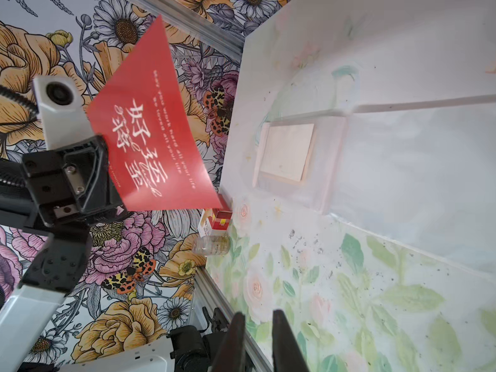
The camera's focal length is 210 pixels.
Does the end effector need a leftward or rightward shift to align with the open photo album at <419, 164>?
right
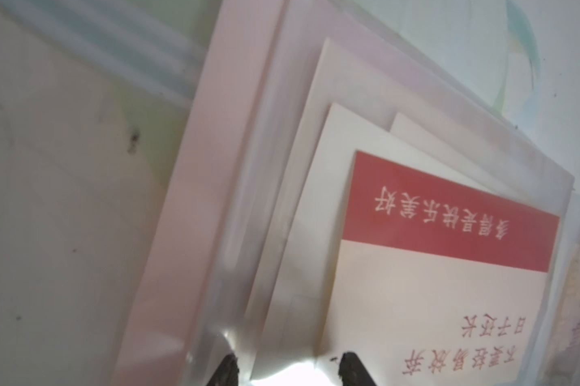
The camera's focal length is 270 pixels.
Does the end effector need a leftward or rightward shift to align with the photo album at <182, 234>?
left
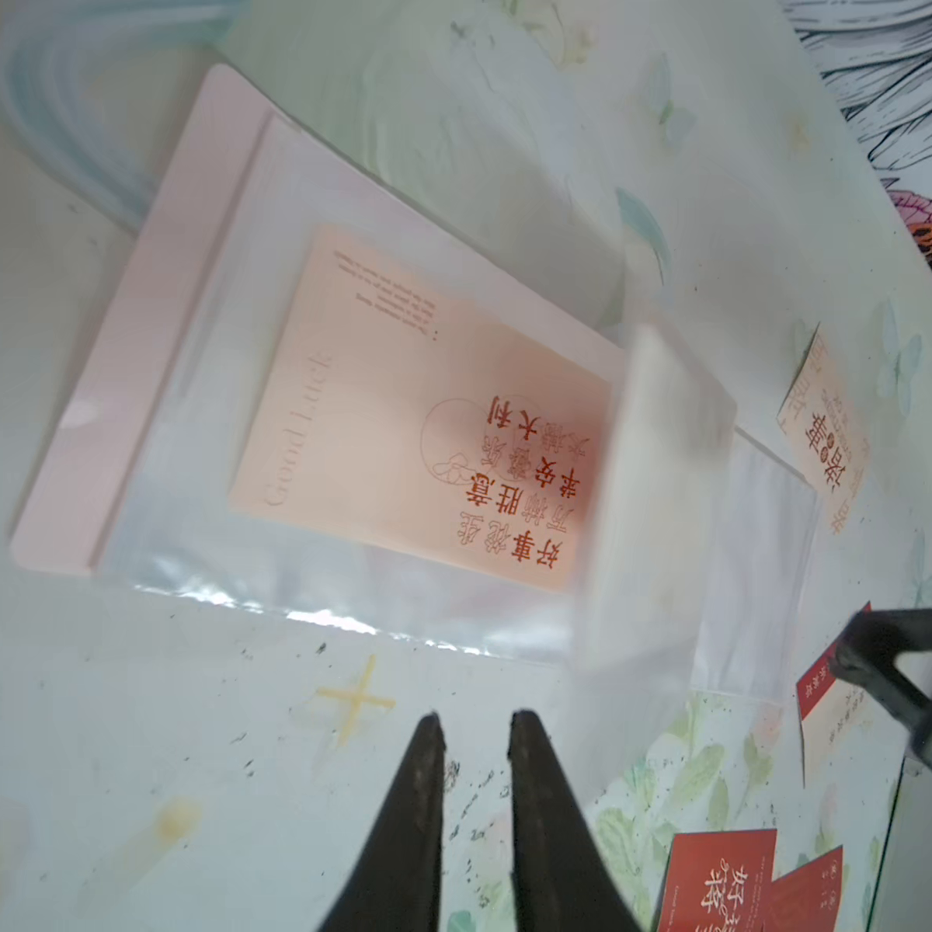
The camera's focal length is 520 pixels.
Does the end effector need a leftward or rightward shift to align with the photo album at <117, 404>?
left
